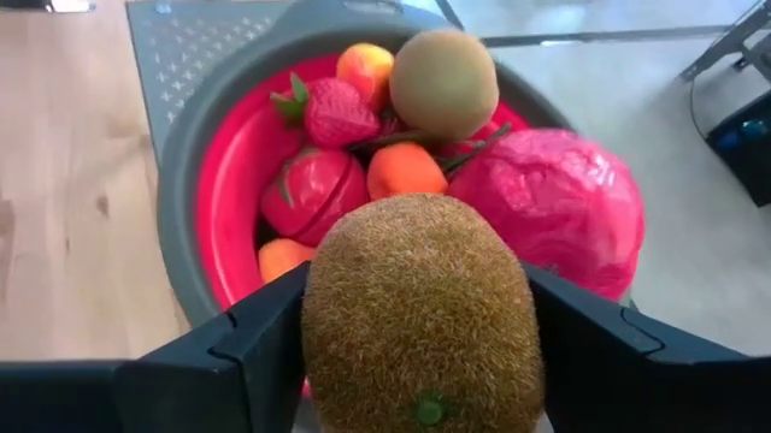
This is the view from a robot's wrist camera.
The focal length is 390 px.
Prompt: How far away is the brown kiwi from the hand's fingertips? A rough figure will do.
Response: 0.04 m

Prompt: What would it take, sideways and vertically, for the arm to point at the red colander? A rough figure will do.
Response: left by 0.08 m / up by 0.01 m

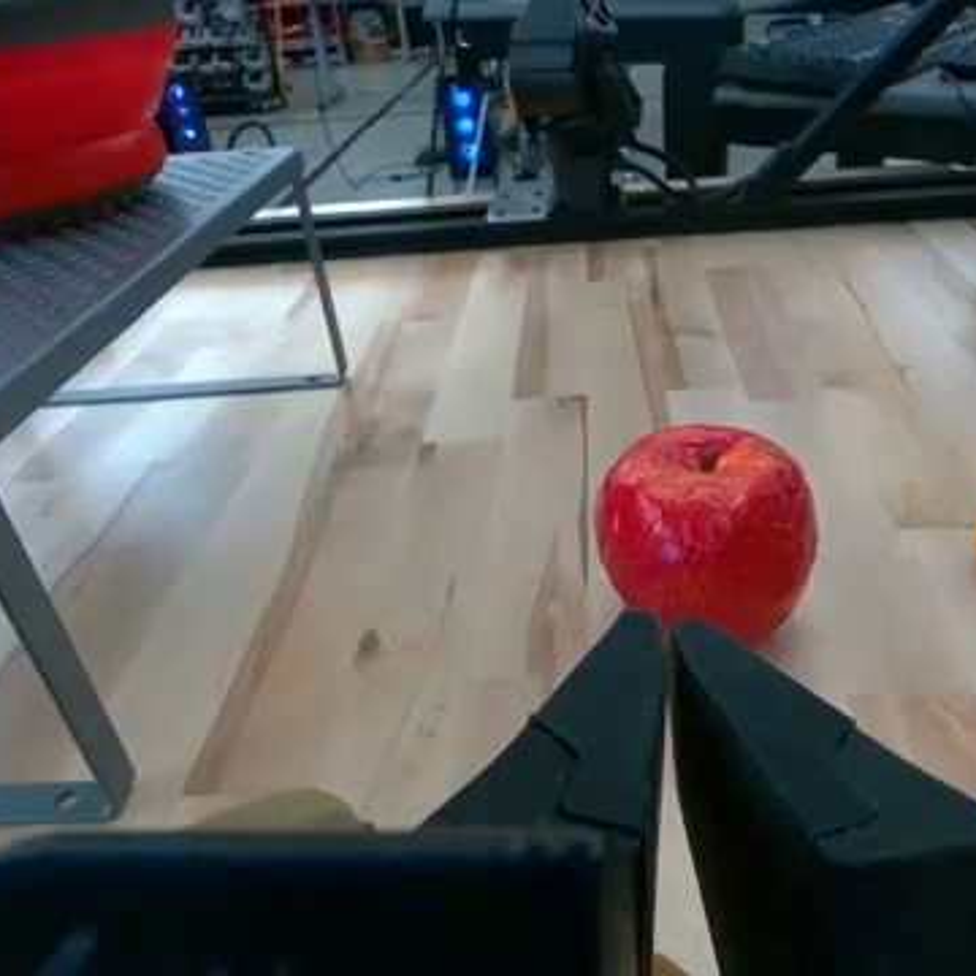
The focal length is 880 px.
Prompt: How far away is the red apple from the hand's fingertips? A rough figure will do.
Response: 0.18 m

